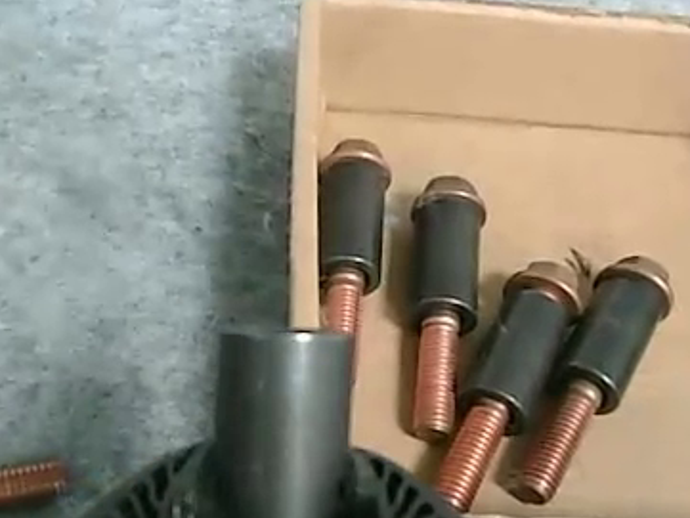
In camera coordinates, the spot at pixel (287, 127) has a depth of 0.264 metres.
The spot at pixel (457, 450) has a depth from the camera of 0.191 metres.
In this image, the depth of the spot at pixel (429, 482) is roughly 0.194 metres.
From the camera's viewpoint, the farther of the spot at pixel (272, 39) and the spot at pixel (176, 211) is the spot at pixel (272, 39).
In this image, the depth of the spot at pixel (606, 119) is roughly 0.278 metres.
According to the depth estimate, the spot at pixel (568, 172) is 0.268 metres from the camera.
